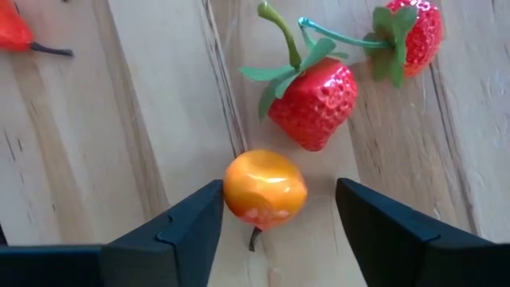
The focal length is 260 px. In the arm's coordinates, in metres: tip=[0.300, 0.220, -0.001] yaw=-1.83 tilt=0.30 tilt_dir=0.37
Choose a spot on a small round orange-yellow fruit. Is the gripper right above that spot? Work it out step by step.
Small round orange-yellow fruit: at (264, 187)
Spot straight below the gripper: (285, 187)
Offset right in the picture ≈ -0.005 m
Offset up in the picture ≈ 0.006 m
Picture right, in the arm's axes = (cos(yaw), sin(yaw)) = (cos(-1.83), sin(-1.83)) = (-0.256, -0.967)
Picture up, in the arm's axes = (-sin(yaw), cos(yaw)) = (0.967, -0.256)
Move = offset right * picture right + offset up * picture up = -0.005 * (-0.256, -0.967) + 0.006 * (0.967, -0.256) = (0.007, 0.003) m
Target = tip + move = (0.300, 0.220) + (0.007, 0.003) = (0.307, 0.223) m
Length of the move = sqrt(0.007^2 + 0.003^2) = 0.008 m
Lined up (within 0.02 m)? 0.008 < 0.02, so yes
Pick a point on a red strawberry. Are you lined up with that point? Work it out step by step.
Red strawberry: at (314, 108)
Spot straight below the gripper: (285, 187)
Offset right in the picture ≈ 0.011 m
Offset up in the picture ≈ 0.033 m
Picture right, in the arm's axes = (cos(yaw), sin(yaw)) = (cos(-1.83), sin(-1.83)) = (-0.256, -0.967)
Picture up, in the arm's axes = (-sin(yaw), cos(yaw)) = (0.967, -0.256)
Move = offset right * picture right + offset up * picture up = 0.011 * (-0.256, -0.967) + 0.033 * (0.967, -0.256) = (0.029, -0.019) m
Target = tip + move = (0.300, 0.220) + (0.029, -0.019) = (0.329, 0.201) m
Length of the move = sqrt(0.029^2 + (-0.019)^2) = 0.035 m
Lined up (within 0.02 m)? 0.035 >= 0.02, so no
